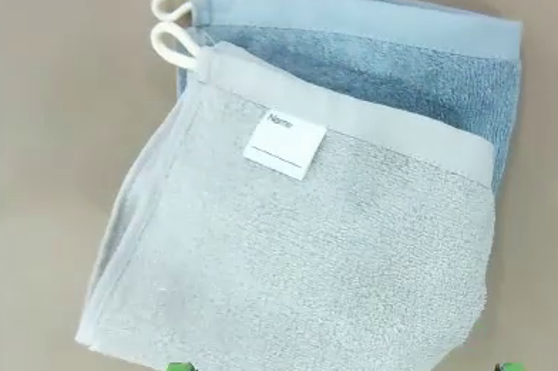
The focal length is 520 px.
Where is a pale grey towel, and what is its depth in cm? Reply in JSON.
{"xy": [296, 257], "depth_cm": 22.3}
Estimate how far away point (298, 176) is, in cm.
22.3
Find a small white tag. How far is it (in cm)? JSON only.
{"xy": [285, 145], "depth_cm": 22.5}
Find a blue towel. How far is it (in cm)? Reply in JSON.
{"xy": [392, 50], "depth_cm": 23.4}
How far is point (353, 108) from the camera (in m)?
0.222
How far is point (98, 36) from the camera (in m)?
0.270
